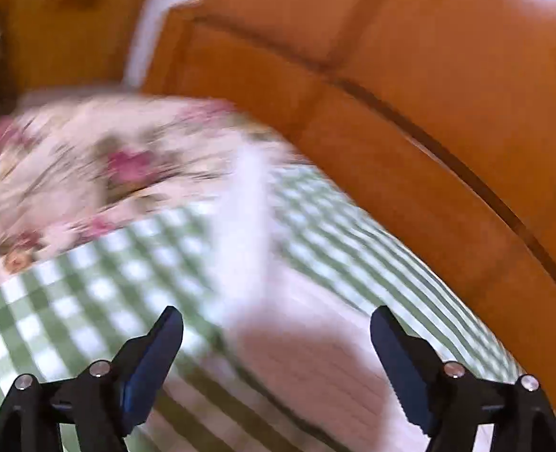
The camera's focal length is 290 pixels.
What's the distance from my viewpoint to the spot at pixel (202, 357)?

Roughly 152mm

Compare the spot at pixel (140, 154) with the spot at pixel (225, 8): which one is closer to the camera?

The spot at pixel (140, 154)

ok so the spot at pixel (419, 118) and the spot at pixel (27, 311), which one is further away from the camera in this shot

The spot at pixel (419, 118)

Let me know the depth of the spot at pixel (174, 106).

Roughly 289mm

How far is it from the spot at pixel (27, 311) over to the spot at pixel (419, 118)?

Roughly 459mm

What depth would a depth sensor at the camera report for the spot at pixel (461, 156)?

Roughly 338mm

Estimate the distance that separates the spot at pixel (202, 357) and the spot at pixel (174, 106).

Roughly 257mm

